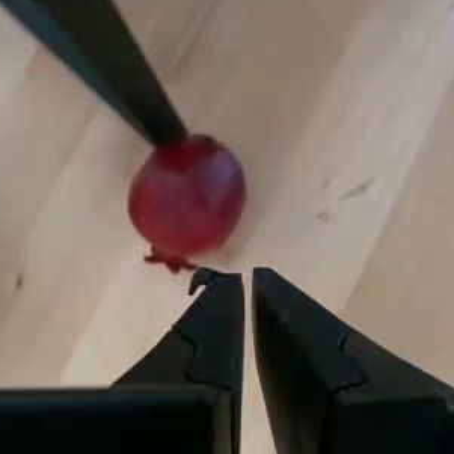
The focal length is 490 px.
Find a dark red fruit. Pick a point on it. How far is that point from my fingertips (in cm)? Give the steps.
Where the fingertips would meet: at (242, 284), depth ≈ 11.0 cm
Dark red fruit: at (187, 189), depth ≈ 17.7 cm
Forward = object depth − fingertip depth = 17.7 − 11.0 = 6.7 cm
Right of the fingertips ≈ -1.4 cm
Down from the fingertips ≈ -2.3 cm
Distance = √(forward² + right² + down²) = √(6.7² + (-1.4)² + (-2.3)²) = 7.2 cm
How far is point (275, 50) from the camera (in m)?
0.226
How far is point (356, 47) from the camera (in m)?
0.220
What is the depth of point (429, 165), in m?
0.203
